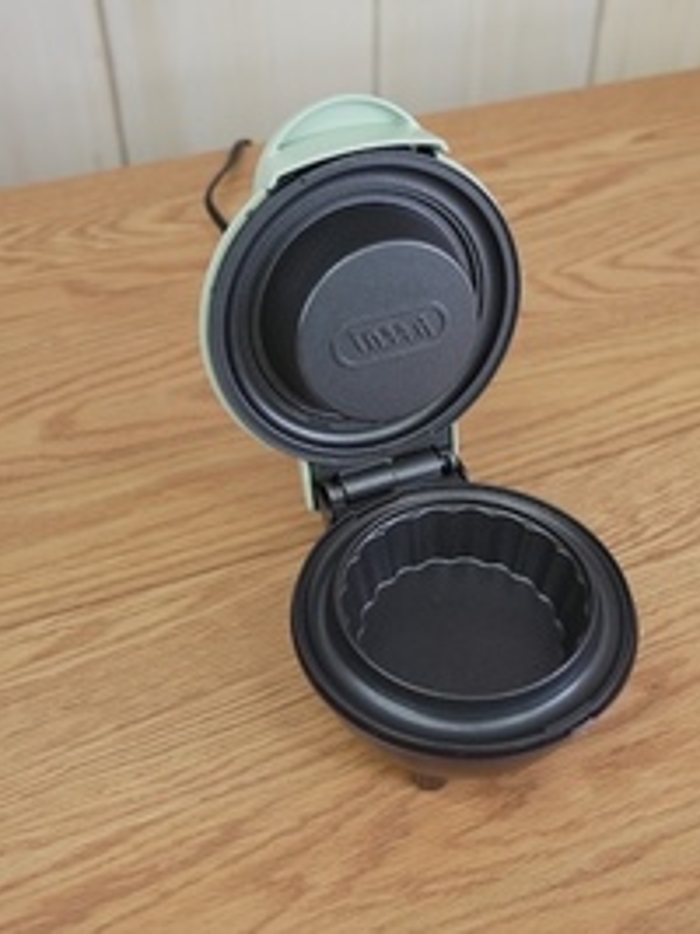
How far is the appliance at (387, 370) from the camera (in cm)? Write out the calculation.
Endpoints: (301, 110), (517, 757)
True span ≈ 25.9 cm
Apparent span = √((517 - 301)² + (757 - 110)²) = 682 px
Focal length ≈ 1170 px
Depth = focal length · true span / apparent span = 1170 · 25.9 / 682 = 44.4 cm
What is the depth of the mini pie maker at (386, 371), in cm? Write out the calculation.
Endpoints: (299, 110), (511, 756)
True span ≈ 25.8 cm
Apparent span = √((511 - 299)² + (756 - 110)²) = 680 px
Depth = focal length · true span / apparent span = 1170 · 25.8 / 680 = 44.4 cm
